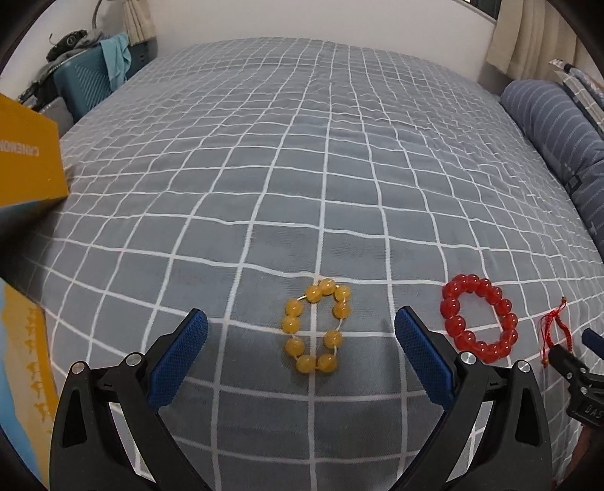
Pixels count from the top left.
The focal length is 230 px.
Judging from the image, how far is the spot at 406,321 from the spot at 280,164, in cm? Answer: 17.5 centimeters
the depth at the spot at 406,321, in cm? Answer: 9.7 centimeters
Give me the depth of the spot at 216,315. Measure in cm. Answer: 12.0 centimeters
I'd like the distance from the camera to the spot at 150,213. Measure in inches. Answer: 6.5 inches
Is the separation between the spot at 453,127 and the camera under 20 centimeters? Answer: no
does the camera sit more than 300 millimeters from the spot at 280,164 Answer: no
